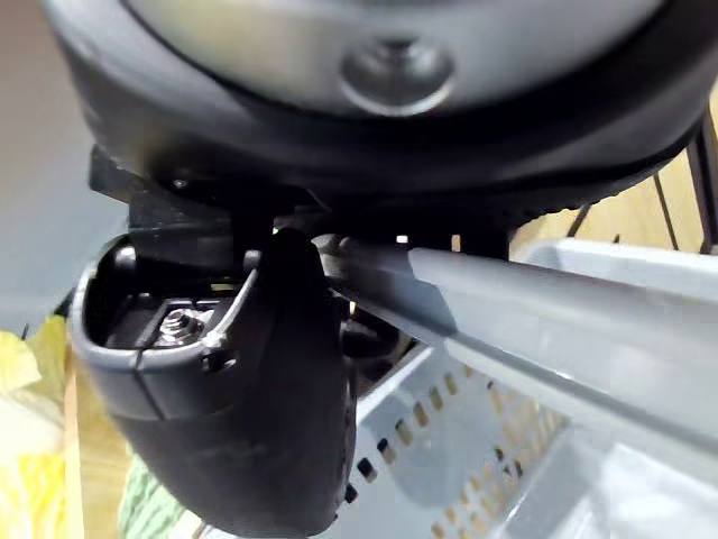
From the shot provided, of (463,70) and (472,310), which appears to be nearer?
(463,70)

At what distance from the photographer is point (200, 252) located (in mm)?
68

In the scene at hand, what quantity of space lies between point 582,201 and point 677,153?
17mm

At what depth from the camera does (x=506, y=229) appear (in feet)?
0.287

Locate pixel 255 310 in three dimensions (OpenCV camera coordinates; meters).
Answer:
(-0.020, 0.007, 0.062)

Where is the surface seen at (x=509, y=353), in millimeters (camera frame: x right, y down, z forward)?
(28, 15, 66)

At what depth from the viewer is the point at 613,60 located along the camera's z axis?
4.3cm

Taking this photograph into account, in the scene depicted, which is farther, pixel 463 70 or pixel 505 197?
pixel 505 197

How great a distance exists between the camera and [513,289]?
0.199ft

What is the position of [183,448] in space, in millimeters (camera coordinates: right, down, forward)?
(-32, 31, 60)

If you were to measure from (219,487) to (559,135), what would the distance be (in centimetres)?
8.7

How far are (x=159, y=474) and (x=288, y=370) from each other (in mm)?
31

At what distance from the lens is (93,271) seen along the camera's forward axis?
6.8cm

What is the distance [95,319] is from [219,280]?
0.88 inches

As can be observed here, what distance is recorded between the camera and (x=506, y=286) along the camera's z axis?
0.062 m

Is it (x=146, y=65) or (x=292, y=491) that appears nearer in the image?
(x=146, y=65)

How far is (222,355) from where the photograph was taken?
54 millimetres

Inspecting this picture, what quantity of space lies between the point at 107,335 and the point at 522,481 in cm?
32.1

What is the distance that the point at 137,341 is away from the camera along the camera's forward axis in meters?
0.060

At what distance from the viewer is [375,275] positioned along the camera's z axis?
0.085 meters

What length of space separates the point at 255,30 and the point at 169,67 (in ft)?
0.045
